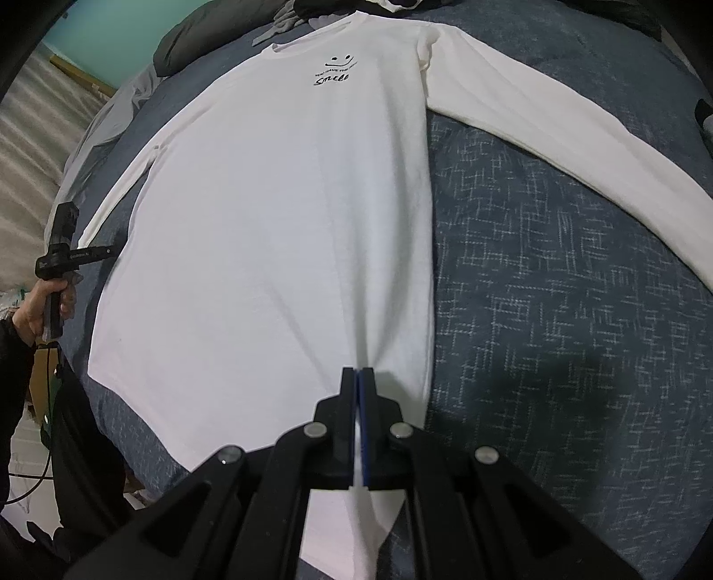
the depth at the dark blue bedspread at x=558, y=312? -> 124 millimetres.
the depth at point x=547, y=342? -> 122 millimetres.
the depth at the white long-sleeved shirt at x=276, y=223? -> 201 millimetres.
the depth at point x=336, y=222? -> 172 millimetres.
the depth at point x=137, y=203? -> 323 millimetres.
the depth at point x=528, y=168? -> 153 millimetres.
